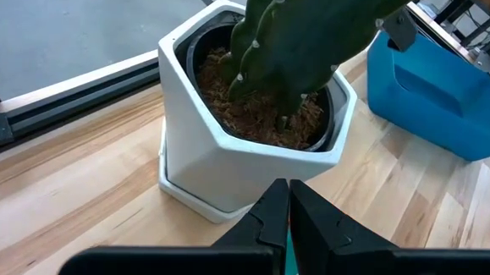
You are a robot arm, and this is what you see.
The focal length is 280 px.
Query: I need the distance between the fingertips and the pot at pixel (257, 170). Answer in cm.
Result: 5.9 cm
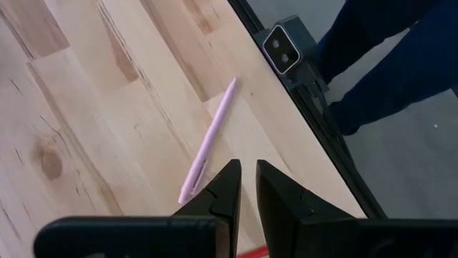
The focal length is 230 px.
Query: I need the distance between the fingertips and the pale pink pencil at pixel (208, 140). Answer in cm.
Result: 14.2 cm
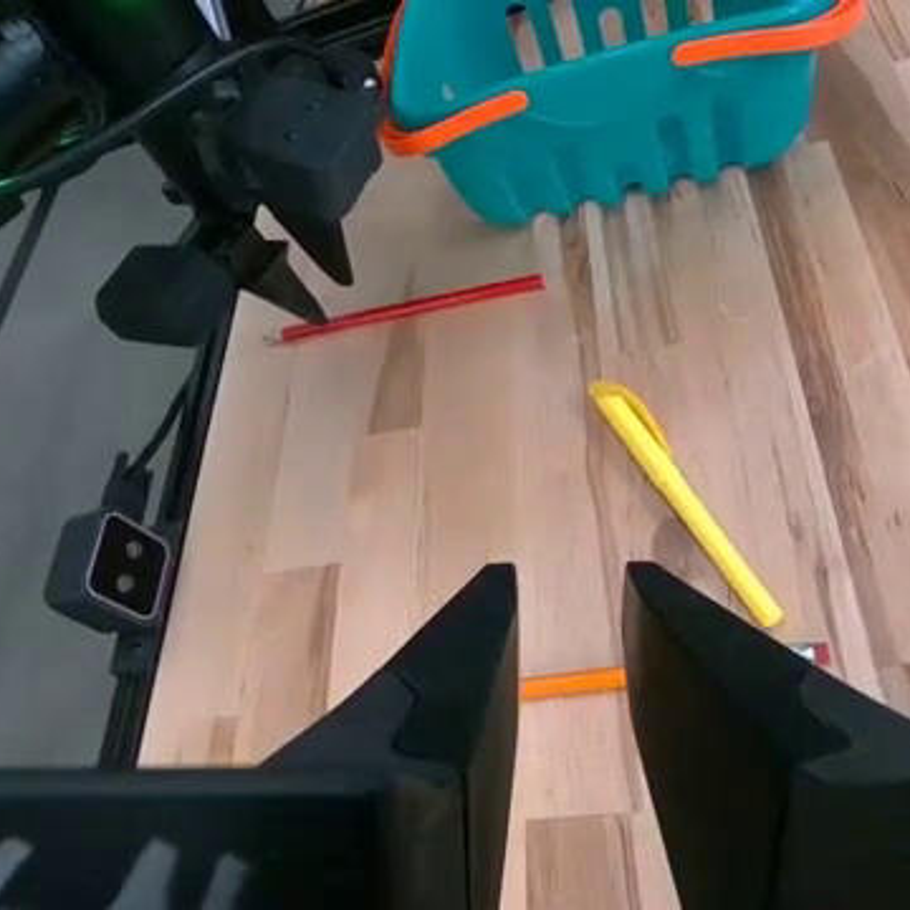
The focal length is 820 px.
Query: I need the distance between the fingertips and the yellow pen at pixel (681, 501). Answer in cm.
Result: 24.0 cm
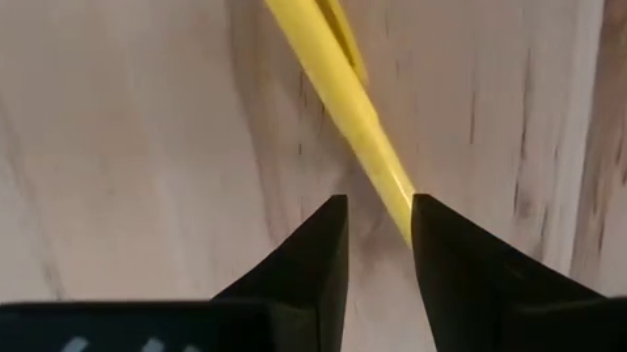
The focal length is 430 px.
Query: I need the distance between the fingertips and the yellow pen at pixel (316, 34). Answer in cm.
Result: 4.8 cm
